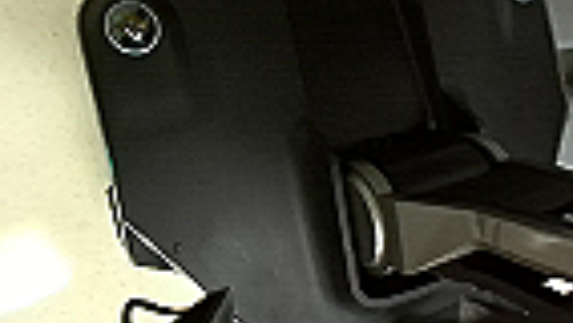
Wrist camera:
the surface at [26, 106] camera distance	0.616 m
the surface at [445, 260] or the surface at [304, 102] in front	the surface at [445, 260]
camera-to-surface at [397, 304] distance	0.444 m
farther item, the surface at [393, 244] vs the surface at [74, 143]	the surface at [74, 143]
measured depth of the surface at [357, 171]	0.390 m
